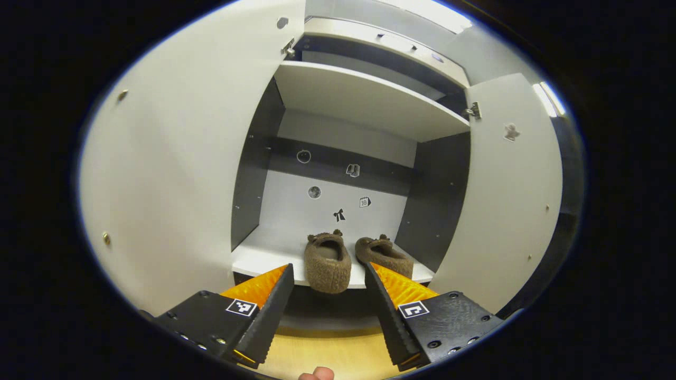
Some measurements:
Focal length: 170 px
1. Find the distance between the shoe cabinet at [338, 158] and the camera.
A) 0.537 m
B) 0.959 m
A
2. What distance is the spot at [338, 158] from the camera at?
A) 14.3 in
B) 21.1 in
B
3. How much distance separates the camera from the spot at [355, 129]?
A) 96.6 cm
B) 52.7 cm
B
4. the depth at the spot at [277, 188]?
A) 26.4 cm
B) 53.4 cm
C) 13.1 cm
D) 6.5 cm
B
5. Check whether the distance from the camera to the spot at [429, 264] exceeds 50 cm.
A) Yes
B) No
B
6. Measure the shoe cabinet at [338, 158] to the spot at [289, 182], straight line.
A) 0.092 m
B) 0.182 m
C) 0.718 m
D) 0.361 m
B
